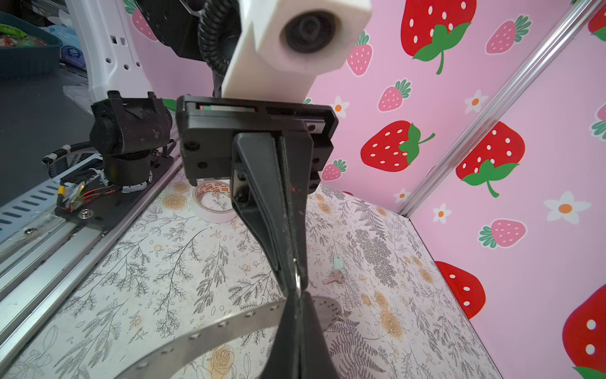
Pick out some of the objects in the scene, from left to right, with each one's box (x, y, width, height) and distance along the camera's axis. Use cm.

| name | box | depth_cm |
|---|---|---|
| small green object | [333, 256, 11, 14] | 45.3 |
| small green object | [395, 79, 17, 20] | 59.8 |
| small green object | [399, 123, 36, 42] | 68.6 |
| small green object | [413, 23, 58, 52] | 54.1 |
| small green object | [462, 159, 57, 39] | 59.0 |
| small green object | [478, 226, 19, 23] | 54.5 |
| small green object | [515, 15, 17, 28] | 52.2 |

